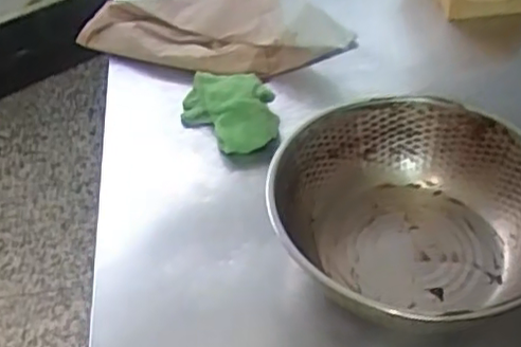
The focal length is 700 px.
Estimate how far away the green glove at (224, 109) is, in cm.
79.8
